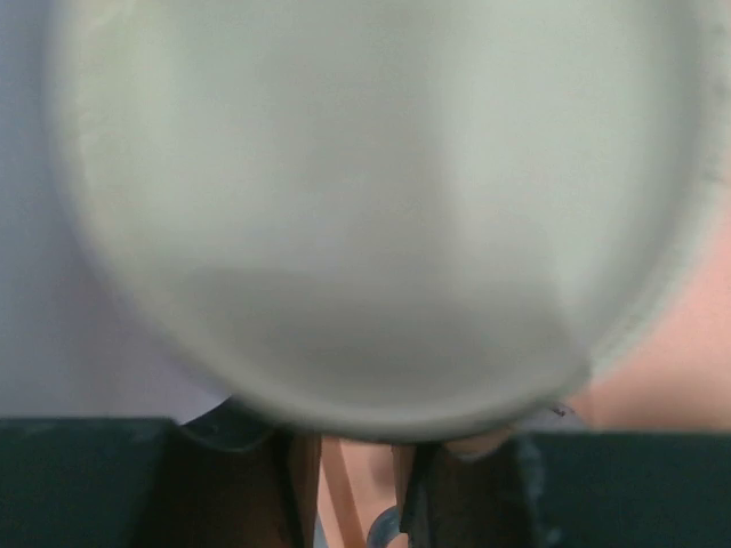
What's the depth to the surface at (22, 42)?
0.201 metres
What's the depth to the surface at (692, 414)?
0.205 metres
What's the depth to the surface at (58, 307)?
0.228 metres
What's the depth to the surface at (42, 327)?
0.231 metres
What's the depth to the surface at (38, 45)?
0.201 metres
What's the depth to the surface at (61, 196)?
0.216 metres
